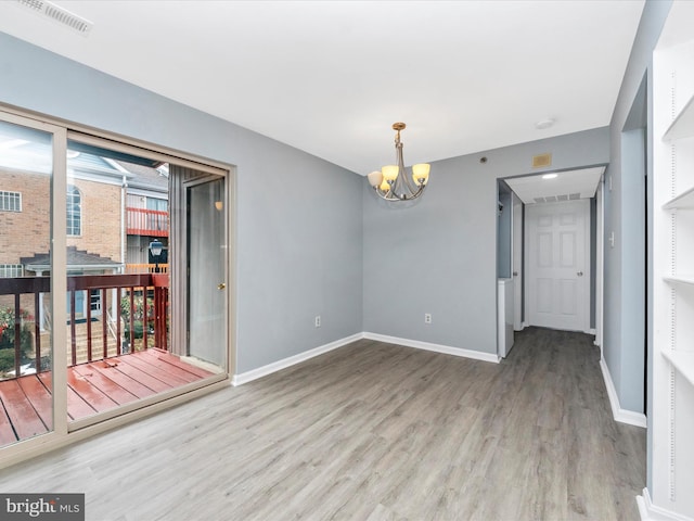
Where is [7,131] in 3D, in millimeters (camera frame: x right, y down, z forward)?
(-2070, -782, 1899)

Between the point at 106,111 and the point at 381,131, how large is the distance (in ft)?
7.50

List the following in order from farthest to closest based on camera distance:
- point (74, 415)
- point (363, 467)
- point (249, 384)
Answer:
point (249, 384), point (74, 415), point (363, 467)

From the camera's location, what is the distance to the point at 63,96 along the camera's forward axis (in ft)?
6.57

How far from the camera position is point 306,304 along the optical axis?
12.6ft

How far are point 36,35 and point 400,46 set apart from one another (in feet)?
6.97

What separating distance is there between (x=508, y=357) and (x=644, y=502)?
2374mm

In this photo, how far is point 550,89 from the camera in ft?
7.88

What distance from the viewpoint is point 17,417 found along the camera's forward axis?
78.0 inches

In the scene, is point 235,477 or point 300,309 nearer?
point 235,477

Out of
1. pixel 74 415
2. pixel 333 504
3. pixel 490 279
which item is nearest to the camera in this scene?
pixel 333 504

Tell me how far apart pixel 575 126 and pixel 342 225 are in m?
2.79

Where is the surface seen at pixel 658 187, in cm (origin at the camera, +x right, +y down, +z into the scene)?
(144, -34, 144)

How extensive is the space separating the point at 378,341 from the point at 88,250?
354cm

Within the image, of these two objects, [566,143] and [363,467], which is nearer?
[363,467]

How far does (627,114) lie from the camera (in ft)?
6.91

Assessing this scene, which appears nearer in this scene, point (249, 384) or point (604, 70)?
point (604, 70)

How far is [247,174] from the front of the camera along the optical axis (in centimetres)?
312

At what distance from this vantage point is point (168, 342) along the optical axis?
369 centimetres

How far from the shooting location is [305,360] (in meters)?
3.75

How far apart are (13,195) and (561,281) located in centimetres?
667

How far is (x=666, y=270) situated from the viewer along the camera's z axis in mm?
1428

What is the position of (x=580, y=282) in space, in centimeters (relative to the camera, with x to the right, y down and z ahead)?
(385, 37, 514)
